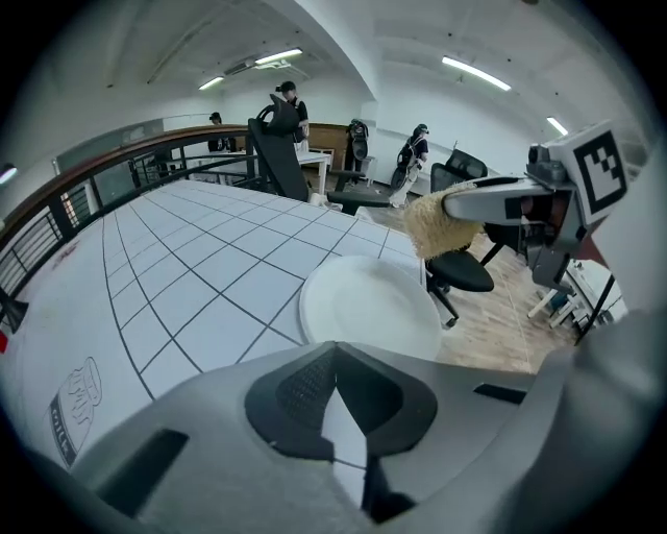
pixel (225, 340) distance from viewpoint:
11.8 cm.
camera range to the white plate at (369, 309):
16.8 cm.
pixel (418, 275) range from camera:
22.3 cm.
